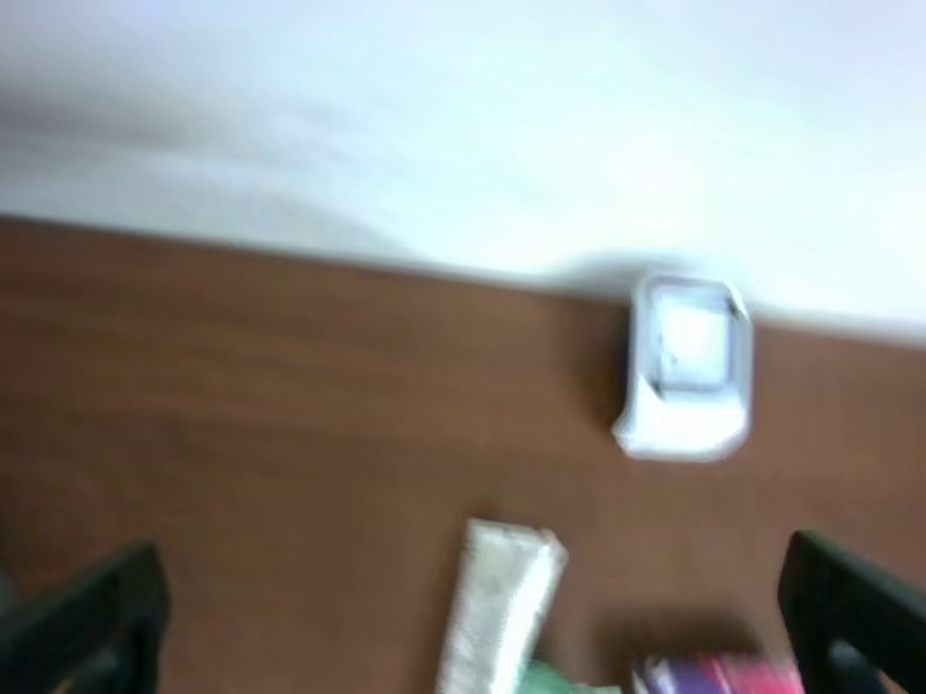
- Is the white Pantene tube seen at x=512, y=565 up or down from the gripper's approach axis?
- To aim directly at the white Pantene tube seen at x=512, y=565, the end effector must shift, in its own frame, down.
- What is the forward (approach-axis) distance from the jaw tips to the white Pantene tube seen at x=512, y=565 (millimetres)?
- Still 249 mm.
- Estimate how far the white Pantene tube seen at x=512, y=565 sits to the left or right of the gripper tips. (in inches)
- Roughly 0.9 in right for the white Pantene tube seen at x=512, y=565.
